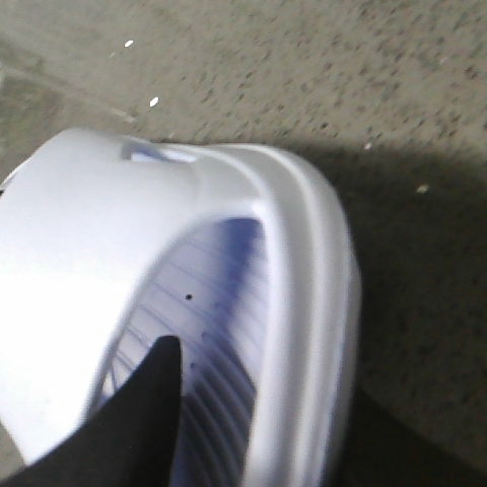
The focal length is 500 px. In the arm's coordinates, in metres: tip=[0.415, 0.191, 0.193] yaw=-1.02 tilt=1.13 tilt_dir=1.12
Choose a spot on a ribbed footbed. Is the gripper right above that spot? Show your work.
Ribbed footbed: at (205, 298)
Where the gripper would land: (234, 368)
Offset right in the picture ~ -0.007 m
Offset up in the picture ~ 0.018 m
Picture right, in the arm's axes = (cos(yaw), sin(yaw)) = (cos(-1.02), sin(-1.02)) = (0.523, -0.852)
Picture up, in the arm's axes = (-sin(yaw), cos(yaw)) = (0.852, 0.523)
Move = offset right * picture right + offset up * picture up = -0.007 * (0.523, -0.852) + 0.018 * (0.852, 0.523) = (0.012, 0.015) m
Target = tip + move = (0.415, 0.191) + (0.012, 0.015) = (0.427, 0.206) m
Distance to move = sqrt(0.012**2 + 0.015**2) = 0.019 m
Lined up (within 0.02 m)? 0.019 < 0.02, so yes
